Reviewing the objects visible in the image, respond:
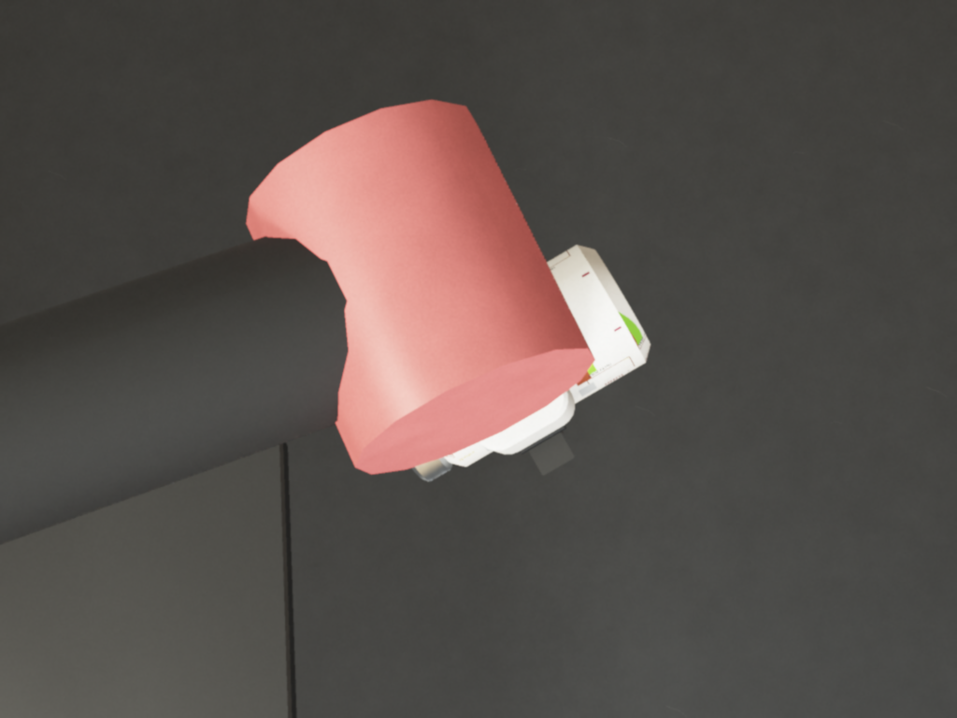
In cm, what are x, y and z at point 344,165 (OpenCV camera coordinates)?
(-4.0, -5.8, 46.1)

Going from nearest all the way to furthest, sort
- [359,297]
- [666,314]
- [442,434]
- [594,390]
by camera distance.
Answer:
[359,297], [442,434], [594,390], [666,314]

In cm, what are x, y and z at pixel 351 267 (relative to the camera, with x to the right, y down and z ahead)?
(-3.8, -2.7, 45.6)

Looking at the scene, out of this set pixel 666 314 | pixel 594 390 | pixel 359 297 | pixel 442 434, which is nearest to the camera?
pixel 359 297

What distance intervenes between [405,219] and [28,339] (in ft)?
0.382

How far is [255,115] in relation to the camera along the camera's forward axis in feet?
5.889

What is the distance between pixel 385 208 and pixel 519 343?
5.7 centimetres

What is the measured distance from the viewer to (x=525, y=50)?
1822mm

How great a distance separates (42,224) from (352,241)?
138.2cm

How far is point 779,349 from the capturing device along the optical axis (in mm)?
1715

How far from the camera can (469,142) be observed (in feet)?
1.574

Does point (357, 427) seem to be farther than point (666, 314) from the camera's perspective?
No

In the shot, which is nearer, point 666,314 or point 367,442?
point 367,442

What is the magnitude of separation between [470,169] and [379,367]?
7.0cm

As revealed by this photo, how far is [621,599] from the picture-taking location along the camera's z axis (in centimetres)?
163.3

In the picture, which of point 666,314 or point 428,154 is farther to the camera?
point 666,314

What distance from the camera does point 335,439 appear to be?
1.682 meters

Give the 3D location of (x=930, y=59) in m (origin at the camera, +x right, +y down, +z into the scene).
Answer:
(0.539, -0.358, 1.821)

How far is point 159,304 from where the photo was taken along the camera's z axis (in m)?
0.454

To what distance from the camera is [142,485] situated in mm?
462

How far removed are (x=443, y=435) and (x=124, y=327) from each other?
0.106 meters

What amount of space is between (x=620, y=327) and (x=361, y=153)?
245mm

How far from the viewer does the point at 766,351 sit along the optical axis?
1714 mm
